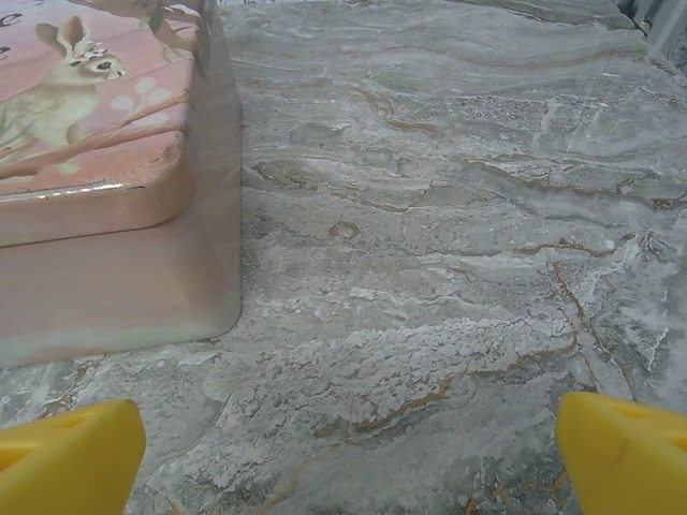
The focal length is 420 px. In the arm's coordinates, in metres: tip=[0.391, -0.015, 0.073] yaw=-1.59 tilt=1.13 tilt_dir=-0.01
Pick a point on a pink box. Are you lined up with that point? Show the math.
Pink box: at (120, 109)
Going straight down, the gripper lands at: (352, 477)
Offset right in the image ~ -0.063 m
Offset up in the image ~ 0.075 m
Image right, in the arm's axes = (cos(yaw), sin(yaw)) = (cos(-1.59), sin(-1.59)) = (-0.019, -1.000)
Image up, in the arm's axes = (-sin(yaw), cos(yaw)) = (1.000, -0.019)
Move = offset right * image right + offset up * image up = -0.063 * (-0.019, -1.000) + 0.075 * (1.000, -0.019) = (0.076, 0.062) m
Target = tip + move = (0.391, -0.015) + (0.076, 0.062) = (0.467, 0.047) m
Distance to move = sqrt(0.076**2 + 0.062**2) = 0.098 m
Lined up (within 0.02 m)? 0.098 >= 0.02, so no
